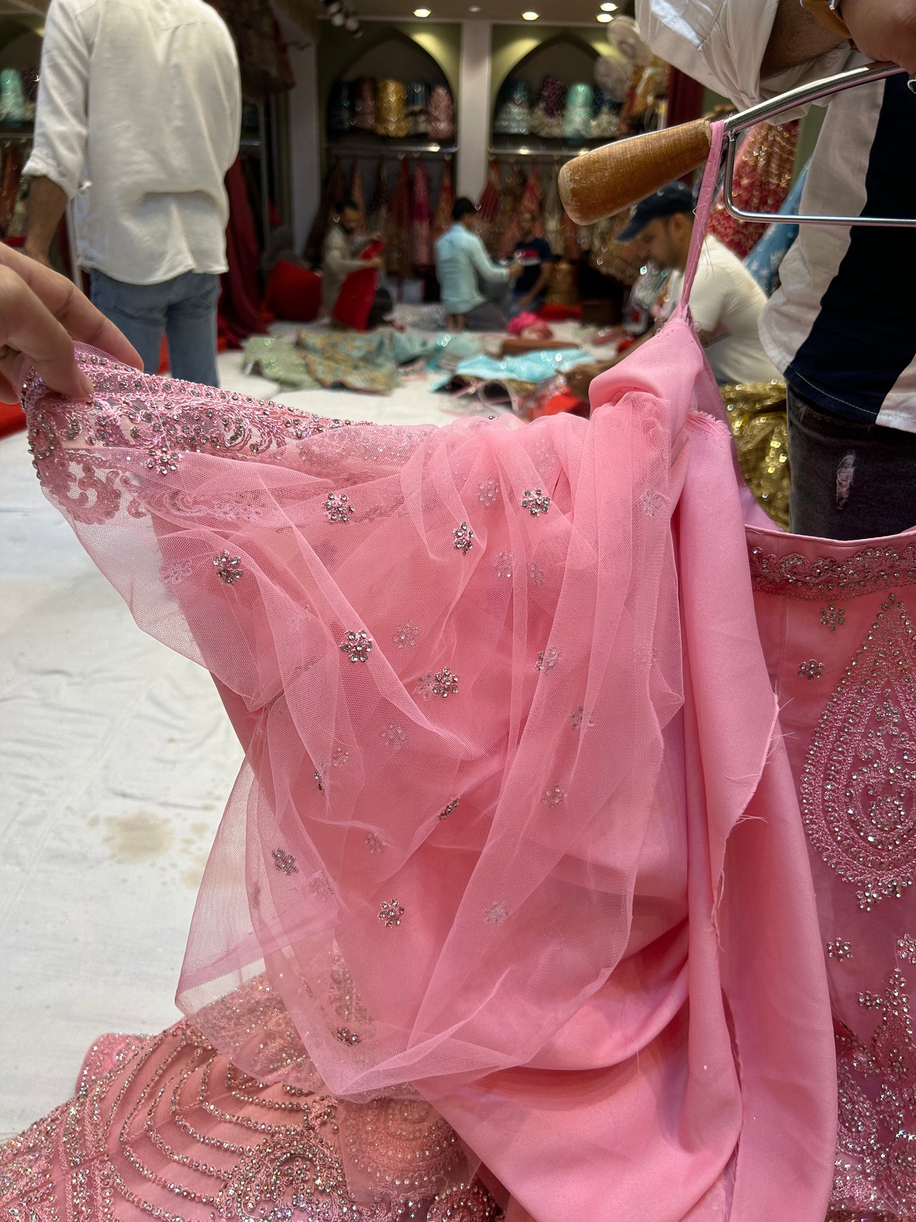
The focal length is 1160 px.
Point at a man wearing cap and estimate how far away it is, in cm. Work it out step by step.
Location: (710, 292)
Edges: (649, 197), (741, 380)
Span in the image = √((741 - 649)² + (380 - 197)²) = 205 px
Actual span ≈ 52.7 cm
Distance = focal length · actual span / span in the image = 1160 · 52.7 / 205 = 298.2 cm
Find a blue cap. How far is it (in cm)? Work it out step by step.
Location: (658, 208)
Edges: (615, 240), (689, 188)
Span in the image = √((689 - 615)² + (240 - 188)²) = 90 px
Actual span ≈ 24.0 cm
Distance = focal length · actual span / span in the image = 1160 · 24.0 / 90 = 309.3 cm
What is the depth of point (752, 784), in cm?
137.0
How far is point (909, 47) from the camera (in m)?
1.27
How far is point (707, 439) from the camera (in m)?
1.43
